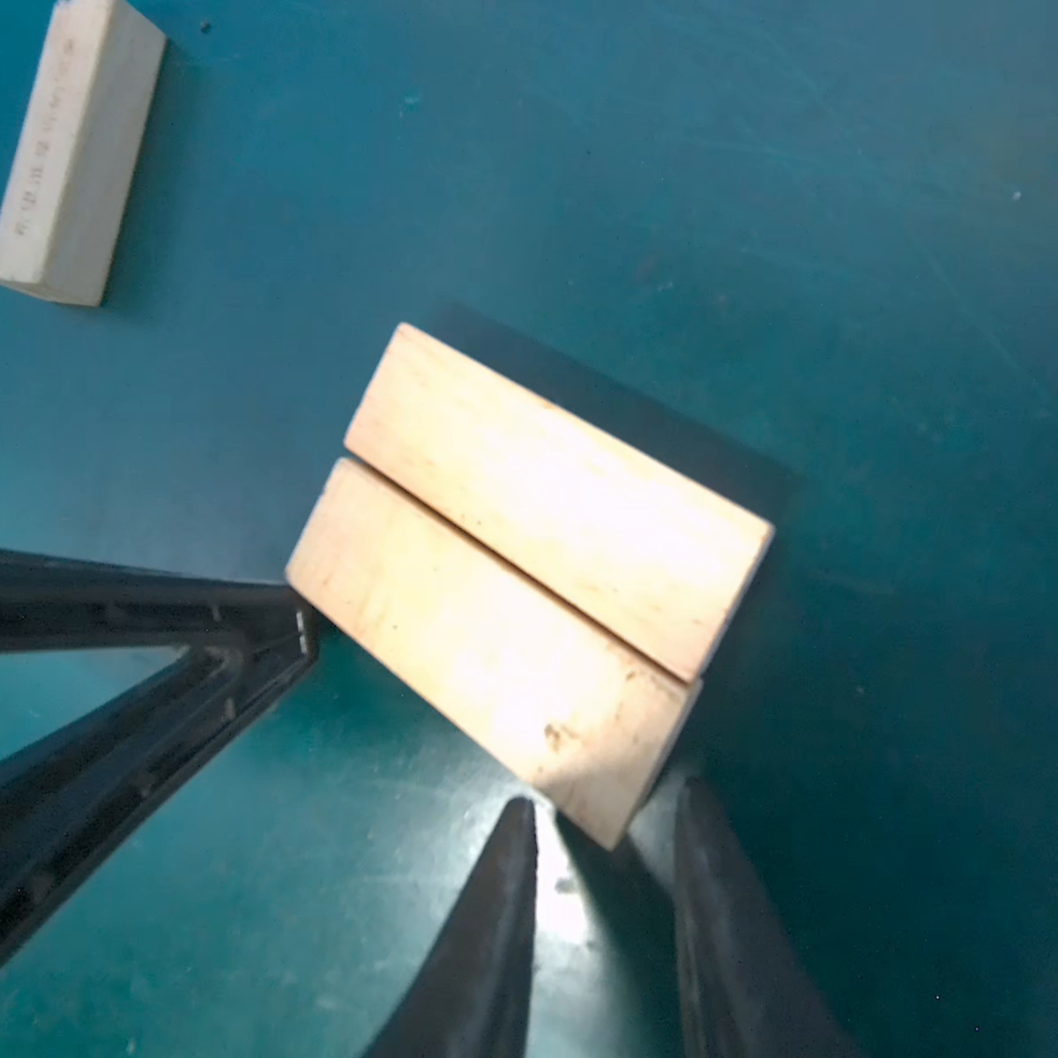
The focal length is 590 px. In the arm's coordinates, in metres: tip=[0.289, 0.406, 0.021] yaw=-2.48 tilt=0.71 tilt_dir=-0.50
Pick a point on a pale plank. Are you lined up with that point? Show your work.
Pale plank: at (573, 711)
Going straight down, the gripper lands at: (591, 826)
Offset right in the picture ≈ 0.001 m
Offset up in the picture ≈ 0.019 m
Picture right, in the arm's axes = (cos(yaw), sin(yaw)) = (cos(-2.48), sin(-2.48)) = (-0.789, -0.614)
Picture up, in the arm's axes = (-sin(yaw), cos(yaw)) = (0.614, -0.789)
Move = offset right × picture right + offset up × picture up = 0.001 × (-0.789, -0.614) + 0.019 × (0.614, -0.789) = (0.011, -0.016) m
Goal = tip + move = (0.289, 0.406) + (0.011, -0.016) = (0.300, 0.390) m
Distance to move = √(0.011² + (-0.016)²) = 0.019 m
Lined up (within 0.02 m)? 0.019 < 0.02, so yes
